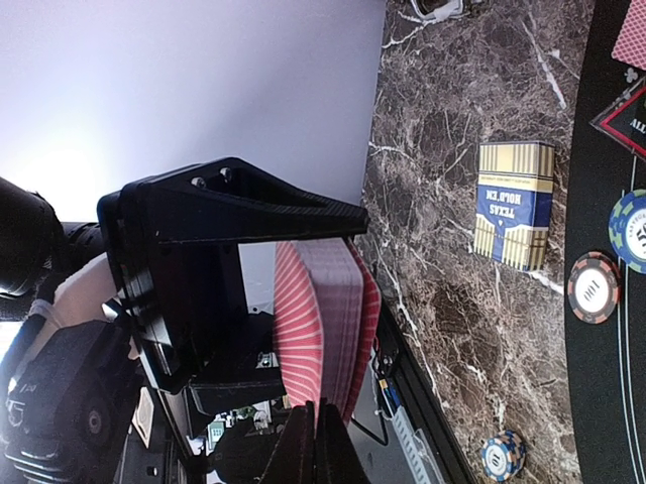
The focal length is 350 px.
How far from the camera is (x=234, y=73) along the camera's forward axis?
503 mm

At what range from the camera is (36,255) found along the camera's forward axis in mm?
134

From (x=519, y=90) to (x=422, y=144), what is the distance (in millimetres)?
165

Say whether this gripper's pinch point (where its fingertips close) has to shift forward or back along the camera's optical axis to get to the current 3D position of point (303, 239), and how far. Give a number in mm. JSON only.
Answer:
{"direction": "forward", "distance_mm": 23}

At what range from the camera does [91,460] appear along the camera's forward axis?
0.221ft

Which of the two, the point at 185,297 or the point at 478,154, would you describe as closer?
the point at 185,297

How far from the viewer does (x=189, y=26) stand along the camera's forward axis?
1.476 feet

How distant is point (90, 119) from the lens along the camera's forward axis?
489 millimetres

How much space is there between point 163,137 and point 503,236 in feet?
1.74

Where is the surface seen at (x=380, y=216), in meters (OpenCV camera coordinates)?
(0.101, -0.040, 0.518)

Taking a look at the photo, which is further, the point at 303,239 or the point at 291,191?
the point at 291,191

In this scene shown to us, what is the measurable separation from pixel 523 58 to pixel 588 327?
20.1 cm

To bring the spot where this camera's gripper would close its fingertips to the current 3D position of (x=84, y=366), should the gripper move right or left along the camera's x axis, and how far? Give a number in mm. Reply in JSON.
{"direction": "left", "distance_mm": 64}

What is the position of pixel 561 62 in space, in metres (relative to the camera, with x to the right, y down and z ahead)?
(0.171, -0.124, 0.173)

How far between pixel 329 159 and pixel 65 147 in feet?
1.61

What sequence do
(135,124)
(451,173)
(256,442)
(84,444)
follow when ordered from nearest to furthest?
1. (84,444)
2. (451,173)
3. (135,124)
4. (256,442)

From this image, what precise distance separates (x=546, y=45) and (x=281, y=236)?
237 millimetres

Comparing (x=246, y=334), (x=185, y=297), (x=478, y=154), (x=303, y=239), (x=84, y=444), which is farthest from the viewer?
(x=478, y=154)

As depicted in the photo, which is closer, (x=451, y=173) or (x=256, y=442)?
(x=451, y=173)

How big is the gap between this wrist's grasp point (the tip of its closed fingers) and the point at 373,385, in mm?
475

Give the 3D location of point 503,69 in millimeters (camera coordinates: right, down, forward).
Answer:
(158, -145, 233)

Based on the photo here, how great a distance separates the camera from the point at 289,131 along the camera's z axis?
56.8 centimetres

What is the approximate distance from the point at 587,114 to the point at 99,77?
0.64m

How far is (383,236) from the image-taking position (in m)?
0.51

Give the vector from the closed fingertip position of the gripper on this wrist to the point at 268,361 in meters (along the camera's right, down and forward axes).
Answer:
(-0.021, 0.003, 0.059)

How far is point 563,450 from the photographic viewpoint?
16.8cm

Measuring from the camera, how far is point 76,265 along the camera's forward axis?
0.15 meters
